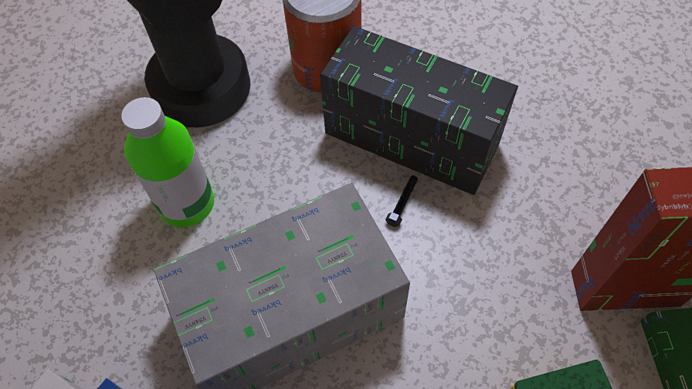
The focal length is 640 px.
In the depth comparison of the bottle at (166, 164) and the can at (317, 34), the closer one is the bottle.
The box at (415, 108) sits 543 mm from the camera.
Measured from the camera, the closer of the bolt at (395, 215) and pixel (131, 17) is the bolt at (395, 215).
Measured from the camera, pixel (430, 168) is 602 mm away.
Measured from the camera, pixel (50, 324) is 553 mm away.
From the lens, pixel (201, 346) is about 456 mm away.
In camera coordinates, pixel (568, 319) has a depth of 543 mm.
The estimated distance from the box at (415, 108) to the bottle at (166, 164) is 211 mm.
